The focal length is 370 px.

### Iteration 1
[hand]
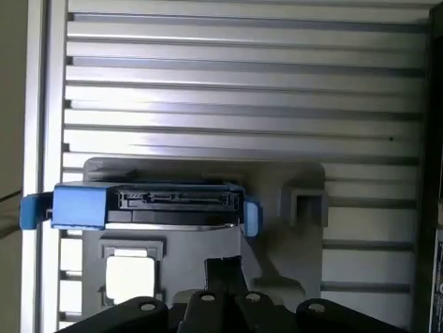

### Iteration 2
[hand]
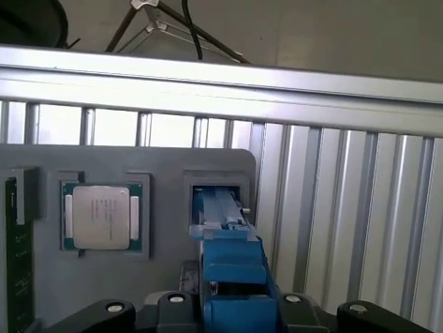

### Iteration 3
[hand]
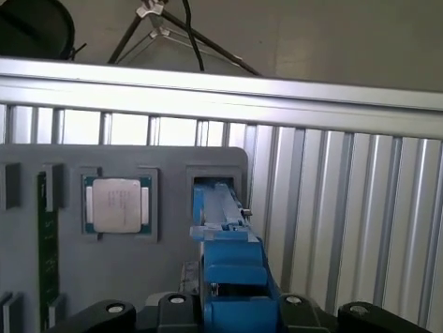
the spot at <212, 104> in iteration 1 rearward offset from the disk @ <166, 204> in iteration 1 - 0.149 m.
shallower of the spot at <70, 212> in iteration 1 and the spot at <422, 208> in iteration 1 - The spot at <70, 212> in iteration 1.
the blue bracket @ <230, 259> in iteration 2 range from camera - 0.121 m.
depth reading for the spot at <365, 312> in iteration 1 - 0.348 m.
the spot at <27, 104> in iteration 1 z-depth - 0.335 m.
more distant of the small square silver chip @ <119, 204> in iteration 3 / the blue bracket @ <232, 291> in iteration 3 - The small square silver chip.
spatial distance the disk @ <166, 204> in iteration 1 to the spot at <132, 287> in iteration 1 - 0.162 m.
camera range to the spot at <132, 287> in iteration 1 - 0.318 m.
